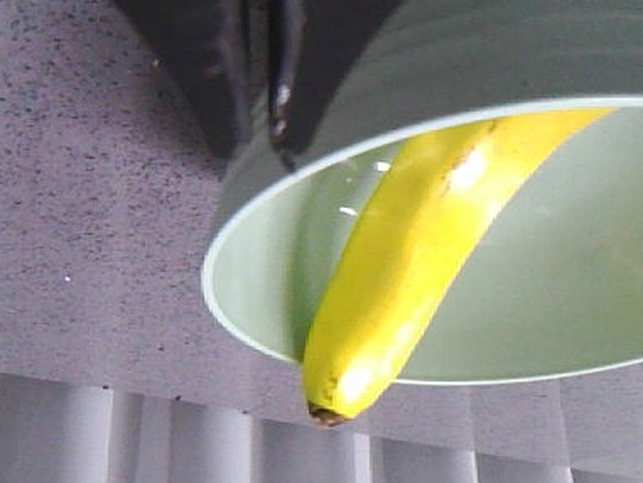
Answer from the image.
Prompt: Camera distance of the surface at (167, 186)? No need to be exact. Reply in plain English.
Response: Approximately 16 inches.

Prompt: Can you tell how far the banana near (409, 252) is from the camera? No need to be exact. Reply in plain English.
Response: Around 12 inches.

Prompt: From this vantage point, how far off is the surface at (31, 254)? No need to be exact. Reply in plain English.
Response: About 18 inches from the camera.

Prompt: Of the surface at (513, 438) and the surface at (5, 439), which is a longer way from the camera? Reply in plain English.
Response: The surface at (513, 438).

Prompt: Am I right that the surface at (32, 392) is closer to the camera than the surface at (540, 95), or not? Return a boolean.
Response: False

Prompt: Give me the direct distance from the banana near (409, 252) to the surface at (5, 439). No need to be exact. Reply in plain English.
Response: 18 inches

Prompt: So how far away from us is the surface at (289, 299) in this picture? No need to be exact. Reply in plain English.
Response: It's 13 inches away.

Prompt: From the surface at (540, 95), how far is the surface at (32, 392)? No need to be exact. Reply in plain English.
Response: The distance is about 23 inches.

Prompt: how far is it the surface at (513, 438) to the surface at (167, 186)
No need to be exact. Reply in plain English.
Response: ~22 inches

